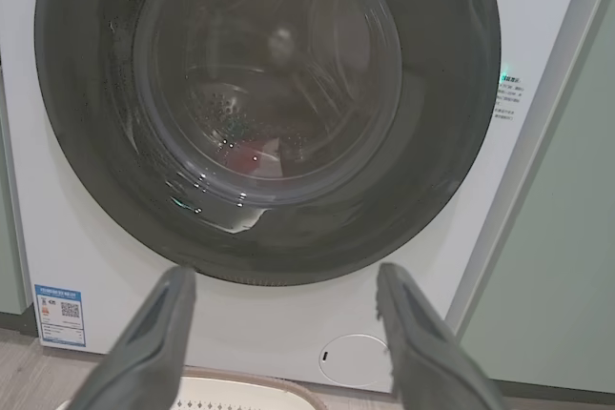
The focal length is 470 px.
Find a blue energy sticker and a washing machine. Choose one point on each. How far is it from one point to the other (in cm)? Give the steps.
Blue energy sticker: at (58, 301), depth ~ 70.3 cm
Washing machine: at (278, 47), depth ~ 53.5 cm
Offset across the image ~ 46.6 cm
Depth offset = 70.3 - 53.5 = 16.8 cm
Distance = sqrt(offset across the image**2 + depth offset**2) = sqrt(46.6**2 + 16.8**2) = 49.5 cm
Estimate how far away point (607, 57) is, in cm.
51.2
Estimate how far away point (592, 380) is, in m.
0.768
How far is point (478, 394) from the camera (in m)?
0.069
